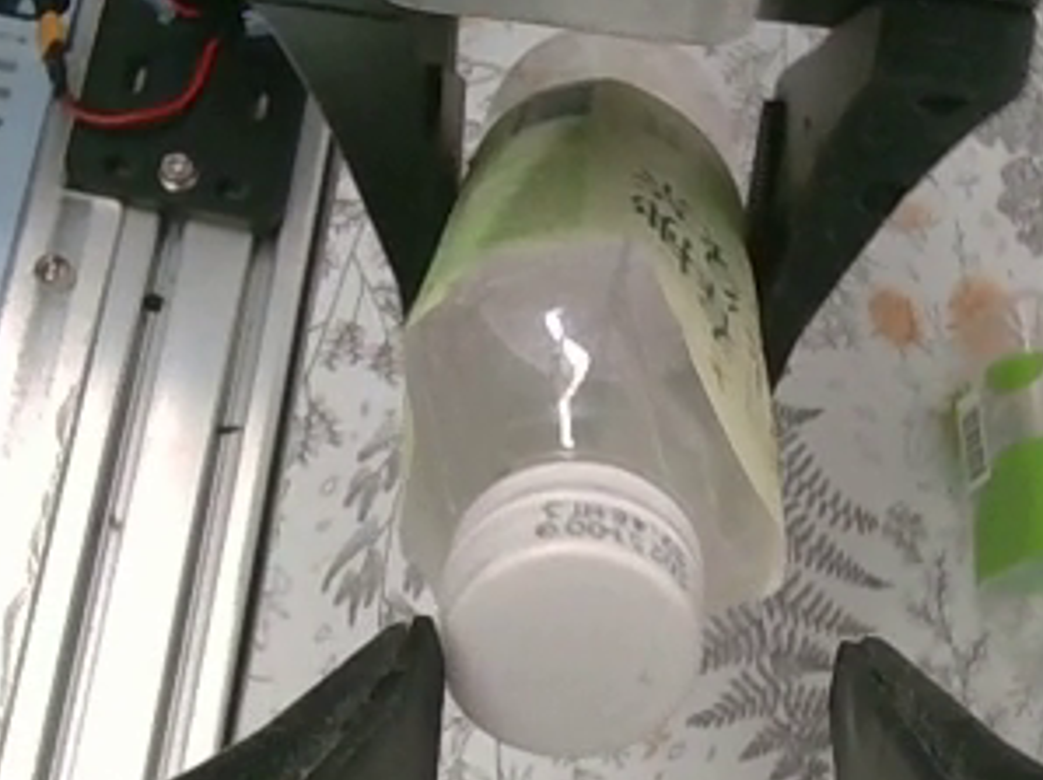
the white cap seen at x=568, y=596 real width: 1.1 in
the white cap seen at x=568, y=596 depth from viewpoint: 5.8 in
